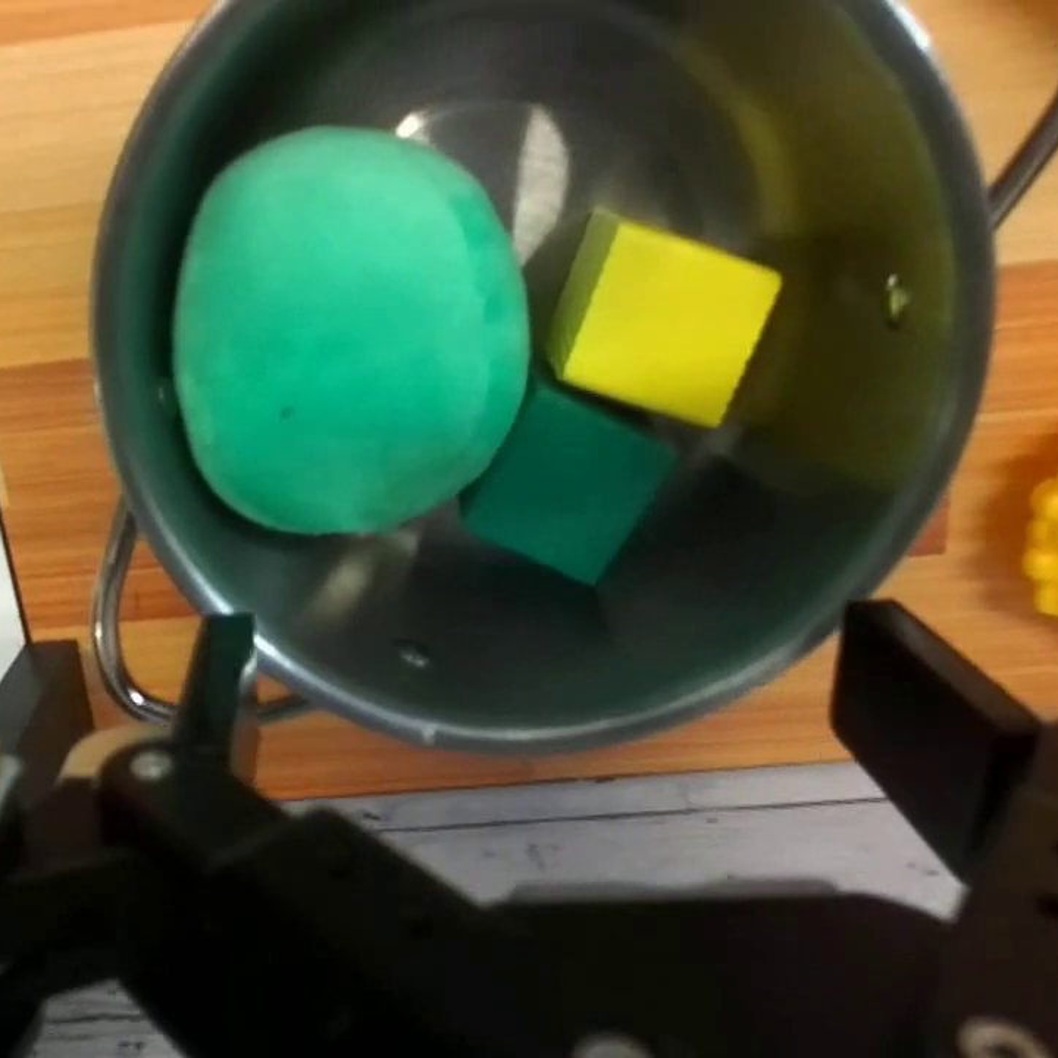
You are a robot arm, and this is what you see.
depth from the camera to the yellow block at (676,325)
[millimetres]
194
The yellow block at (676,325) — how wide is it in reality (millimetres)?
36
